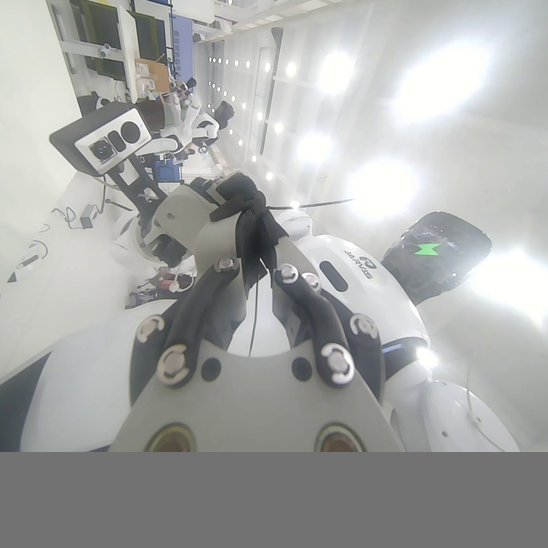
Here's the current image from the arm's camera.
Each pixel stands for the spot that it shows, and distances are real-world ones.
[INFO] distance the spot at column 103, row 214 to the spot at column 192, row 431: 296 centimeters.
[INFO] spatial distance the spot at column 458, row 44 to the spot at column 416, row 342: 390 centimeters.
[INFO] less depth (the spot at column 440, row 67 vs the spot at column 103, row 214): The spot at column 103, row 214.
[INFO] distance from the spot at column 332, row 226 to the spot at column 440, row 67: 296 centimeters.
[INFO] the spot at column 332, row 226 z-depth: 471 centimeters.
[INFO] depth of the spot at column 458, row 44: 265 centimeters.
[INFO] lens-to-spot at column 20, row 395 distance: 25 centimeters.
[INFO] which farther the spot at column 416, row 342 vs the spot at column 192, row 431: The spot at column 416, row 342.
